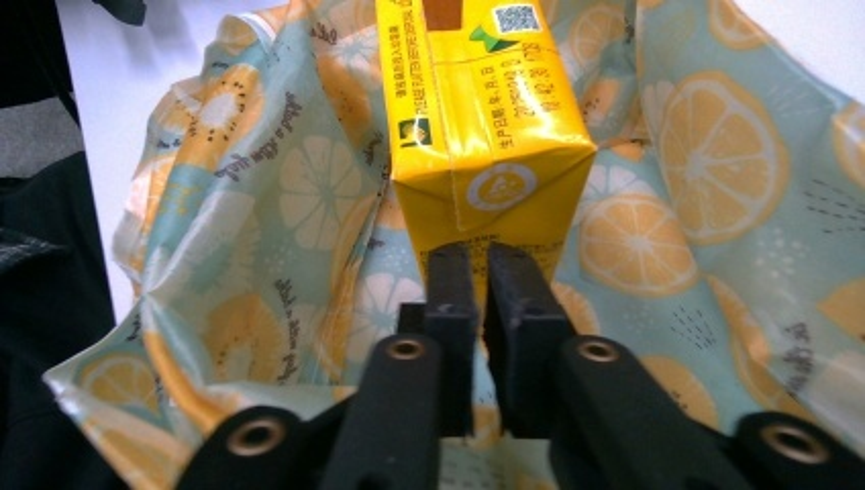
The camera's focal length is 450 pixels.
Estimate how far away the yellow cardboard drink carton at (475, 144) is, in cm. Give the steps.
Real span ≈ 3.8 cm
Endpoints: (392, 152), (587, 134)
Span in pixels = √((587 - 392)² + (152 - 134)²) = 196 px
Depth = focal length · real span / span in pixels = 450 · 3.8 / 196 = 8.7 cm
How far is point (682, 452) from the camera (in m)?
0.050
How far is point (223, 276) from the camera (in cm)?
12.3
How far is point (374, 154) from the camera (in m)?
0.205
